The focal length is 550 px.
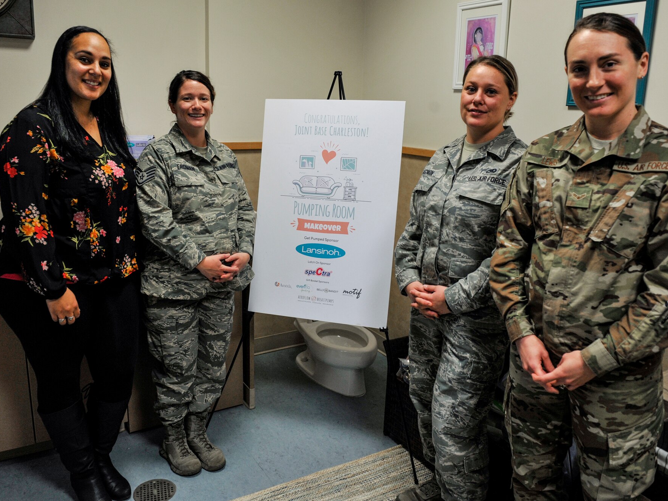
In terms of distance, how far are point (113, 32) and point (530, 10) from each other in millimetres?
1897

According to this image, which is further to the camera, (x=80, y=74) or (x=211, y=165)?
(x=211, y=165)

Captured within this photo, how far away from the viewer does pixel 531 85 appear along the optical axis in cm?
226

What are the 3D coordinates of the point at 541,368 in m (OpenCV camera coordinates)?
(0.50, 0.29, 1.31)

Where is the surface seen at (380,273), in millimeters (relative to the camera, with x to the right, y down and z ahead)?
(188, 93, 2204)

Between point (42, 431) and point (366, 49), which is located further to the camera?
point (366, 49)

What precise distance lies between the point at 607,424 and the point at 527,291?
357mm

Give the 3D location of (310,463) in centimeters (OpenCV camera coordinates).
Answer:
(-9, 88, 226)

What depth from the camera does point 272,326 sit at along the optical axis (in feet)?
10.9

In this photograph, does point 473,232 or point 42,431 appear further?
point 42,431

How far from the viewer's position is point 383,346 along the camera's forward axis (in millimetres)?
3307

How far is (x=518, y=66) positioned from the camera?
2313 mm

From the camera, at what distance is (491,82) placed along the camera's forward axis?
1.61 m

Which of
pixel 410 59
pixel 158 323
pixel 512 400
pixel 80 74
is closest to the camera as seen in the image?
pixel 512 400

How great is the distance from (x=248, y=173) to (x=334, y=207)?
103 cm

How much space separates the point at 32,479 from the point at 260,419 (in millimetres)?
934

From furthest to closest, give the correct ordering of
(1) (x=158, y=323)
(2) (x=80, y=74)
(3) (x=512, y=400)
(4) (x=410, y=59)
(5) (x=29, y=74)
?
(4) (x=410, y=59), (5) (x=29, y=74), (1) (x=158, y=323), (2) (x=80, y=74), (3) (x=512, y=400)

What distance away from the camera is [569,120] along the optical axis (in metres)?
2.12

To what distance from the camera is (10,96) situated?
244cm

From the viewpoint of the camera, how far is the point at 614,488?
1.24 meters

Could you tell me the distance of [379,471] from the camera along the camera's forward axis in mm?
2202

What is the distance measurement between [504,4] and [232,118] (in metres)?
1.48

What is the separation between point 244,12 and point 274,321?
5.75 ft
